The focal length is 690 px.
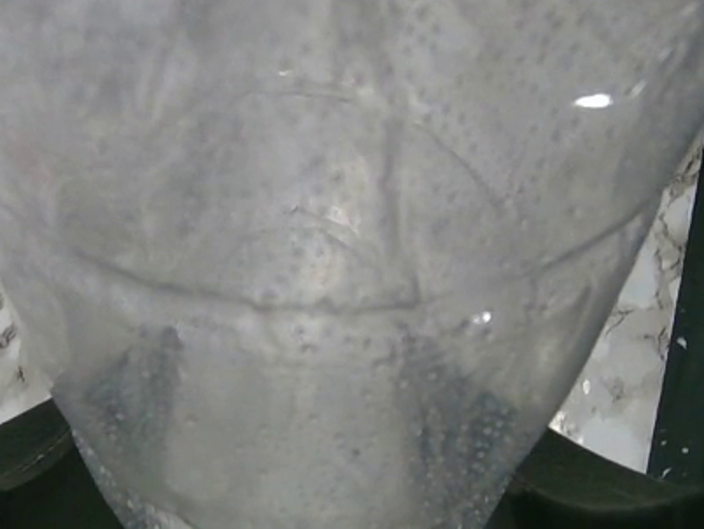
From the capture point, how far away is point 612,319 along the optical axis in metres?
0.337

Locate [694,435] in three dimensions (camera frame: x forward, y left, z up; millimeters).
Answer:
(324, -158, -79)

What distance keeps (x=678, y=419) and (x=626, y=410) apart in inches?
1.04

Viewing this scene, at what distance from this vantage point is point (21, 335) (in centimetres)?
32.3

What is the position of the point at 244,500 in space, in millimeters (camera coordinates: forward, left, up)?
(62, 10, -21)

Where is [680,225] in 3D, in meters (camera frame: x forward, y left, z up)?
(0.359, -0.168, 0.020)

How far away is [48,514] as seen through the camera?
7.9 centimetres

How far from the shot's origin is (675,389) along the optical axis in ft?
1.086

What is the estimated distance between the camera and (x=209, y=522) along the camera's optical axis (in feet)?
0.207

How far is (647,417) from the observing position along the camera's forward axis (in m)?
0.321

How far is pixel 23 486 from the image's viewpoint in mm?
72

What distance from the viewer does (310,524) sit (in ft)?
0.201

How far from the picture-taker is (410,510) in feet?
0.207
